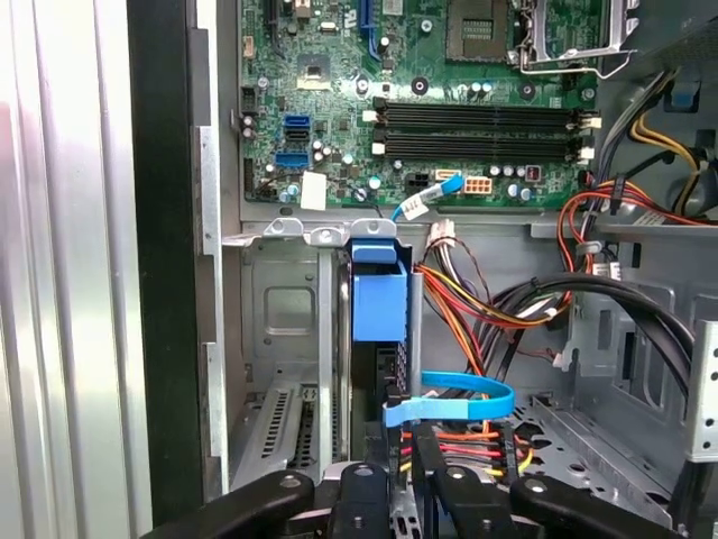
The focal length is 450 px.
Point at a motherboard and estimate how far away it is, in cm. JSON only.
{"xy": [385, 98], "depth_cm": 30.1}
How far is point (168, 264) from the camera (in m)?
0.15
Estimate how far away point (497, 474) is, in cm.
18.1
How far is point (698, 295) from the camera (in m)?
0.22
